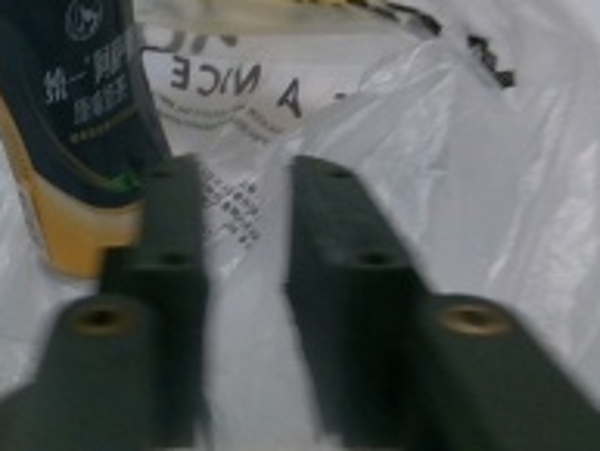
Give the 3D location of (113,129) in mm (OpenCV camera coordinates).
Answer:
(-55, -28, 191)

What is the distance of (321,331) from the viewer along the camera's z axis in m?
0.083

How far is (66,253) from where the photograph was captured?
214 millimetres

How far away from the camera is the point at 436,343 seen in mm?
68

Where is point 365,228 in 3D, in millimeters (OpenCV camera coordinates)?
(8, 0, 85)

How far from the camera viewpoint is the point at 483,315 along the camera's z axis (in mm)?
72

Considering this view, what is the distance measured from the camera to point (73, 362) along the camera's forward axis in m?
0.062

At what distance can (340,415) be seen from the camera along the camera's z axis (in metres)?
0.080

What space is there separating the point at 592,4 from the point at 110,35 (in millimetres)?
258

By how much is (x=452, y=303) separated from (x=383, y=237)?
0.013 meters

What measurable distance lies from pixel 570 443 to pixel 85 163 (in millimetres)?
164

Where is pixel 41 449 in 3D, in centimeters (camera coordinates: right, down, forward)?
(-2.0, 1.7, 5.1)

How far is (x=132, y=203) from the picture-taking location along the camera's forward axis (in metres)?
0.208

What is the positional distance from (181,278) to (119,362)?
16 mm

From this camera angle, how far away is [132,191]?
0.206 m

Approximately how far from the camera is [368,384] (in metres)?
0.079
